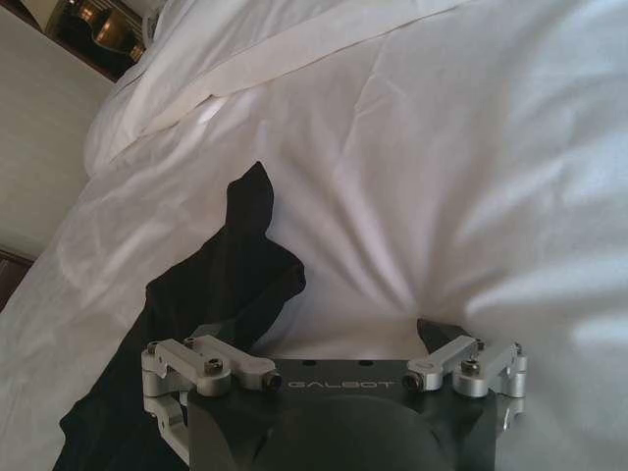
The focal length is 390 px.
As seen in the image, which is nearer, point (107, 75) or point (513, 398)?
point (513, 398)

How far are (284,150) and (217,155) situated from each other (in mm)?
159

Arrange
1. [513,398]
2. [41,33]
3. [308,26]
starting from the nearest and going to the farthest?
[513,398], [308,26], [41,33]

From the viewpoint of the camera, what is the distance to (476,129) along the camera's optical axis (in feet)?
0.746

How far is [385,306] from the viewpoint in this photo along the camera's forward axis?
222mm

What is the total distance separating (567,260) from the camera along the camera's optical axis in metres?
0.182

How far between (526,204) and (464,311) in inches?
2.53

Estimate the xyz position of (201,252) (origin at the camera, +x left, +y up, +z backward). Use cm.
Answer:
(10.1, -1.3, -35.9)

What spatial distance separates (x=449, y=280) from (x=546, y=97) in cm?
11.4

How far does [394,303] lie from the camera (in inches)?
8.67

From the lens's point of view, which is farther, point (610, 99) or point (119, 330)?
point (119, 330)

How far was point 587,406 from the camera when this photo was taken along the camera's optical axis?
152 mm

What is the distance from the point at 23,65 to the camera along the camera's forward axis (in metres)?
2.828

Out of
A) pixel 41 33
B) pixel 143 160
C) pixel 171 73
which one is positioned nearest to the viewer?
pixel 171 73

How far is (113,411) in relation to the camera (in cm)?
35.9

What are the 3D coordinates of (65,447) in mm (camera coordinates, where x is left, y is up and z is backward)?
(255, -219, -397)

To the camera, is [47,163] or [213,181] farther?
[47,163]

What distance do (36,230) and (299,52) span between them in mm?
3296

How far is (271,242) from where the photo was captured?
0.285 metres

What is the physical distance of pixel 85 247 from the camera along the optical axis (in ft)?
2.302

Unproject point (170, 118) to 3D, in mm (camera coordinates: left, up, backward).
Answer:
(259, 223, -708)

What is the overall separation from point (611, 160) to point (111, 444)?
16.39 inches

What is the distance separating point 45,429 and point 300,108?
48.8 centimetres
